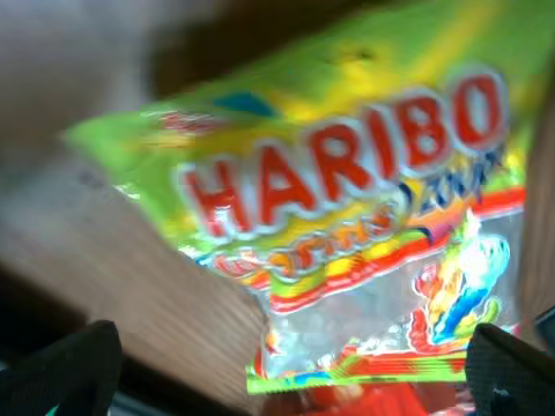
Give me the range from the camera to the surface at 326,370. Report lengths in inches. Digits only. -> 7.3
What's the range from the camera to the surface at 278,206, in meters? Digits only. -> 0.110
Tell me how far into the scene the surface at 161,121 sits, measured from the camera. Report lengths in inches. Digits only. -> 3.7
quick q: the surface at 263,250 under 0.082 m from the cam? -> no
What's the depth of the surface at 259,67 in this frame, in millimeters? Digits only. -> 91
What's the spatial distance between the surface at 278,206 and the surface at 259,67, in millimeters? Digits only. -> 39
